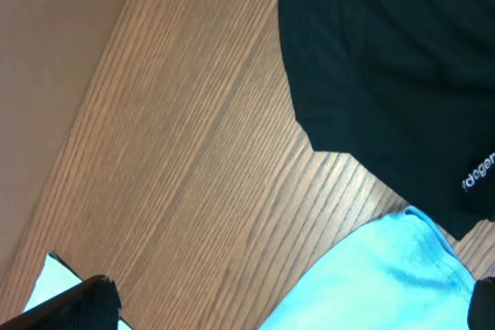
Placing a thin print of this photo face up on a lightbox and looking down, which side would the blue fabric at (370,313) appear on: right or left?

Right

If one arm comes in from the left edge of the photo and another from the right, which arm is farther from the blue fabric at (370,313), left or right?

Left

